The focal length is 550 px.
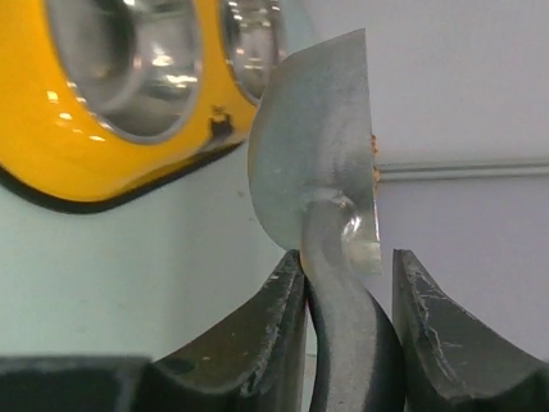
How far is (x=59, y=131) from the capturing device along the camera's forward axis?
1.011ft

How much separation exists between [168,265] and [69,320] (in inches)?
4.14

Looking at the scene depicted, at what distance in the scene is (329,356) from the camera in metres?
0.11

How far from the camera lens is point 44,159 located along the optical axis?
318 mm

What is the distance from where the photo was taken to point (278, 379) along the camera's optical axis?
80mm

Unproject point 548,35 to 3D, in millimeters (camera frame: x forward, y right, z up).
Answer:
(696, 371, 232)

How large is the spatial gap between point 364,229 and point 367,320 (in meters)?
0.04

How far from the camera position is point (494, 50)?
74.0 cm

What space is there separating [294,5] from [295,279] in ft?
2.13

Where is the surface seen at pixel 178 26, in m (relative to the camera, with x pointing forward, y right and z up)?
(0.397, -0.065, 0.125)

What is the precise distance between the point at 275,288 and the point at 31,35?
0.734 feet

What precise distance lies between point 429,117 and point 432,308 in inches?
33.55

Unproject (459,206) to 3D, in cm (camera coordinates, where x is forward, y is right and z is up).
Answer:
(100.1, 34.9, 0.0)

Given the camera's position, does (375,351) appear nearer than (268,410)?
No

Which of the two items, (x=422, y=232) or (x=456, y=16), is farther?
(x=422, y=232)

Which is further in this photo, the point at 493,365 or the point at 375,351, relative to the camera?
the point at 375,351

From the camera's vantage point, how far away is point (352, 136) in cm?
15.4

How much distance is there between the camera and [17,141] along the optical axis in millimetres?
305

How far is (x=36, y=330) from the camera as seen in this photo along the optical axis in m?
0.33

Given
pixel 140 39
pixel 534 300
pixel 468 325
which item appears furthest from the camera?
pixel 534 300

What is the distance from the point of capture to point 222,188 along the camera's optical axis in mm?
533

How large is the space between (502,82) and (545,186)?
266 mm

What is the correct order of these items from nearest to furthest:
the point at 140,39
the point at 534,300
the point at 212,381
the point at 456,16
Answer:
the point at 212,381 < the point at 140,39 < the point at 456,16 < the point at 534,300
